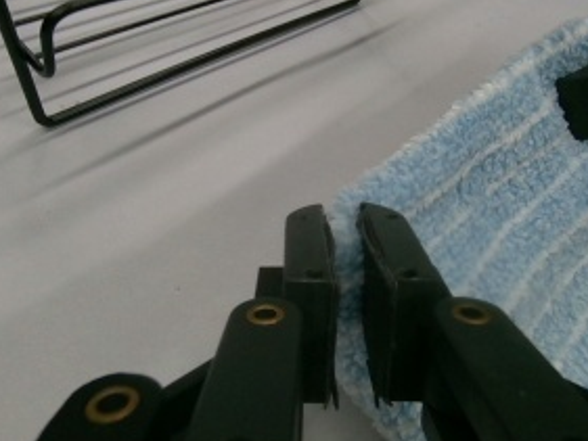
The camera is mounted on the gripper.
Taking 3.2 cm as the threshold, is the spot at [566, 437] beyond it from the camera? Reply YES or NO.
YES
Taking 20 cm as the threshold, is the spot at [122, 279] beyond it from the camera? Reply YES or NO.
NO
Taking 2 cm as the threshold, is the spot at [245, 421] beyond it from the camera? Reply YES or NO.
YES
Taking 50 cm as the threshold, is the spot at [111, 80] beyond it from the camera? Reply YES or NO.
NO
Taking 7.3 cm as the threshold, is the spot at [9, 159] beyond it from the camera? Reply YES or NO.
YES
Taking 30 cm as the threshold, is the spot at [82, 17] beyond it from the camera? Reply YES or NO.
NO
